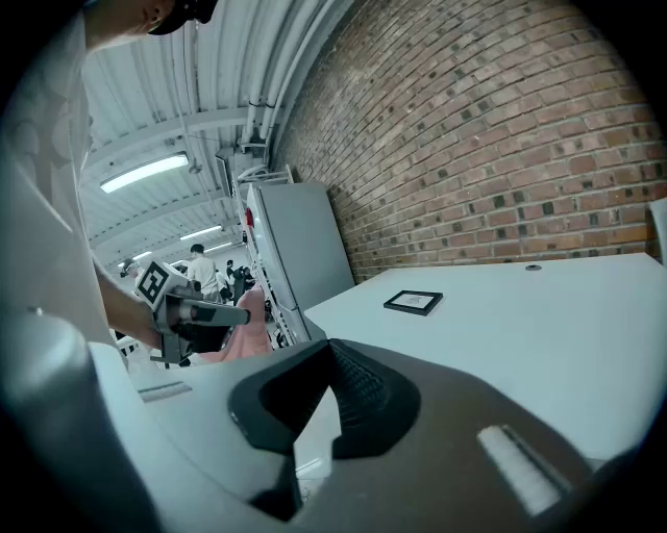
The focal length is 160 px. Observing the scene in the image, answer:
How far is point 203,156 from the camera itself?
1.642 meters

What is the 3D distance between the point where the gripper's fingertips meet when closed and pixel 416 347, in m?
0.277

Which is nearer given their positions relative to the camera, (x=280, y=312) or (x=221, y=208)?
(x=280, y=312)

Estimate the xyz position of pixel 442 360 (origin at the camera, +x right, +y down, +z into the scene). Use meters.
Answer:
(0.194, 0.172, 0.222)

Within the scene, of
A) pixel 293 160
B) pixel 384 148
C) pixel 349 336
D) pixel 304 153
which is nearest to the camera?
pixel 349 336

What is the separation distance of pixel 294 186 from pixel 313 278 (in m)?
0.655

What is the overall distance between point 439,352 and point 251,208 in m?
1.214

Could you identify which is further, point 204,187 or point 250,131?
point 204,187

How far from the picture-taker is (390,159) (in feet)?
2.312

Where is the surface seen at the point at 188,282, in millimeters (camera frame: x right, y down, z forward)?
(-260, 32, 222)

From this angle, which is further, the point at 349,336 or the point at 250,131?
the point at 250,131

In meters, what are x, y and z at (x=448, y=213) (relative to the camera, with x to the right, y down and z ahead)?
(0.499, -0.221, 0.578)

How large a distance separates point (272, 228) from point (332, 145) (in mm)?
759

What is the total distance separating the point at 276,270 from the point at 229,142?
86.64 inches

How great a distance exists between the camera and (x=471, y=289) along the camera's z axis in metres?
0.385

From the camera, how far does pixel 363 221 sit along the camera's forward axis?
1.038 m

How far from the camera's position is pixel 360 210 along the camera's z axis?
103.0cm

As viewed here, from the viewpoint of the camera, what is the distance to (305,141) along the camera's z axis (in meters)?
1.249

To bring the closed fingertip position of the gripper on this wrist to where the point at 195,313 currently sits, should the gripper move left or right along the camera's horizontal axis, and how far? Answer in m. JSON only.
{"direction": "left", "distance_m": 0.192}

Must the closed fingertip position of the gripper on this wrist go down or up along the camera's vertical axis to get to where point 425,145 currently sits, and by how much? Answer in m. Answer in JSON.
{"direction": "up", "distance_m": 0.579}

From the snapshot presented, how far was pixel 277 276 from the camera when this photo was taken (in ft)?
3.275

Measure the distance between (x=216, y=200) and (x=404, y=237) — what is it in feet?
12.216

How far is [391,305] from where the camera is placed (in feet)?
1.554

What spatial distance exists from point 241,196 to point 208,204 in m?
2.427

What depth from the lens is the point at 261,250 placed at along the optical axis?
117.4 cm

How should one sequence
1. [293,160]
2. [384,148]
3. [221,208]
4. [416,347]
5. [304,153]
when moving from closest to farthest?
[416,347]
[384,148]
[304,153]
[293,160]
[221,208]

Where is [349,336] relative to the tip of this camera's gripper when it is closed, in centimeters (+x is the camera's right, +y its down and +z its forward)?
(5.1, 14.5, 30.2)
